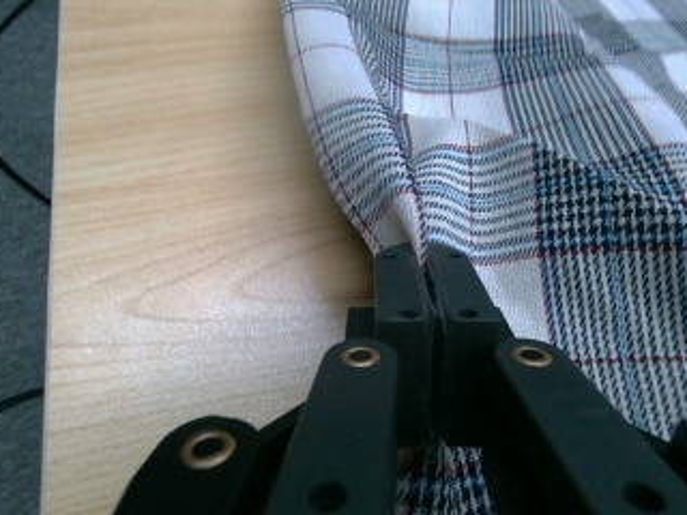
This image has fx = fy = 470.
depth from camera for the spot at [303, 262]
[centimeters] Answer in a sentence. The distance from the camera to the spot at [303, 262] is 14.5 centimeters.
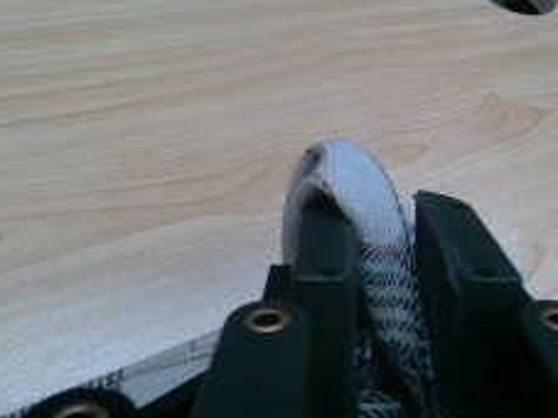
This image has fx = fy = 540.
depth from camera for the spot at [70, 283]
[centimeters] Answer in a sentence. The distance from the camera to the spot at [70, 283] is 17.9 centimeters.
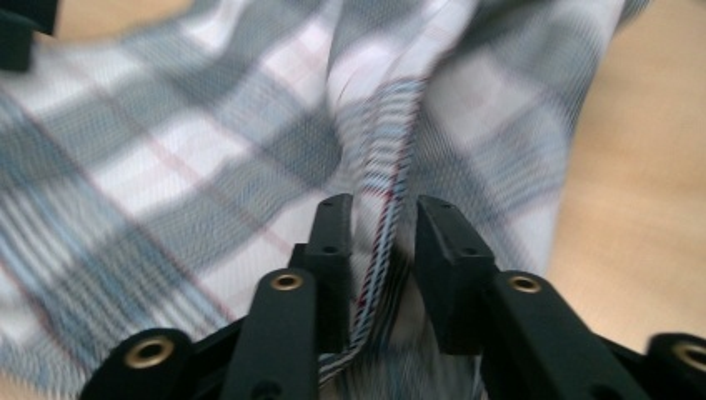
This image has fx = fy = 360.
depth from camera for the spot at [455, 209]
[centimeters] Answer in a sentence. The distance from the camera to the spot at [455, 209] is 10.3 centimeters.
